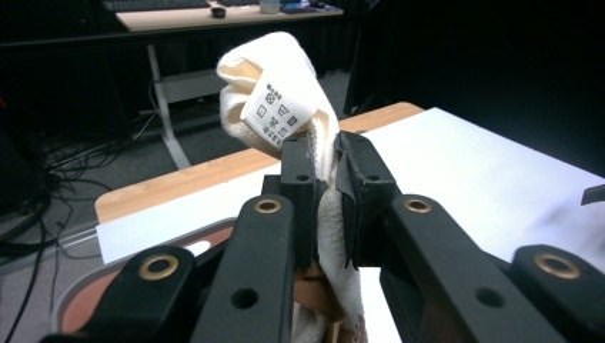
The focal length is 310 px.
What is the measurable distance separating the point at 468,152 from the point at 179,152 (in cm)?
156.8

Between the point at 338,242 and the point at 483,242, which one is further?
the point at 483,242

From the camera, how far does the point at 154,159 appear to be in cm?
178.5

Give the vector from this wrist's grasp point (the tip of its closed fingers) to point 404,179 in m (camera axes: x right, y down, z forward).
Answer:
(0.177, 0.012, 0.455)

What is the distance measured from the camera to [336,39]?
2802mm

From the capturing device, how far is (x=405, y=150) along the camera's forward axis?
0.648 m

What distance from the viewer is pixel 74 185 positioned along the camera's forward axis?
158.2cm

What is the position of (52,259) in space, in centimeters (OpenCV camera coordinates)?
(-99.3, 34.7, 121.7)

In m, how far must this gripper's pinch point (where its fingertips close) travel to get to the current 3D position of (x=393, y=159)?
0.535

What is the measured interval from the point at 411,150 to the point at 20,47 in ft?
3.803

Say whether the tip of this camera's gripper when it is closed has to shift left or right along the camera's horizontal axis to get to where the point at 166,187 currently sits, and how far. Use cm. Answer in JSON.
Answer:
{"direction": "left", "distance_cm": 25.0}

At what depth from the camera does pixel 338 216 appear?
0.290ft

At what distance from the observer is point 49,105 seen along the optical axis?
1606mm

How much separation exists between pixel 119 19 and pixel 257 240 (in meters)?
1.484

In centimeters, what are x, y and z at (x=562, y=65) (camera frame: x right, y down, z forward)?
(71.6, -29.3, 84.5)

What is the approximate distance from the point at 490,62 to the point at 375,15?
27.70 inches

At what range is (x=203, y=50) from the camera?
2.213 metres

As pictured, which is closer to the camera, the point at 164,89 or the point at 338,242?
the point at 338,242

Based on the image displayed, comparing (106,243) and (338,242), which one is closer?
(338,242)

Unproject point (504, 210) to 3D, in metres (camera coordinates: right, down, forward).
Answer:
(0.334, 0.065, 0.509)

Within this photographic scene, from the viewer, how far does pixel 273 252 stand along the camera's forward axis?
6.0cm

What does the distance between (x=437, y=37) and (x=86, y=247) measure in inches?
65.81

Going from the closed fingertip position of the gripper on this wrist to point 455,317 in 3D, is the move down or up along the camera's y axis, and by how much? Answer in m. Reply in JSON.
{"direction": "down", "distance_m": 0.021}

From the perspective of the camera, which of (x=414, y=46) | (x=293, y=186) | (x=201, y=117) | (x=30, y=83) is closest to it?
(x=293, y=186)

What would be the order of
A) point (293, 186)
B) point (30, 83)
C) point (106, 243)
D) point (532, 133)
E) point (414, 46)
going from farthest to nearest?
point (30, 83), point (414, 46), point (532, 133), point (106, 243), point (293, 186)

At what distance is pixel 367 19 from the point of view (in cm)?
155.2

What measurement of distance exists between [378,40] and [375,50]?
5.8 cm
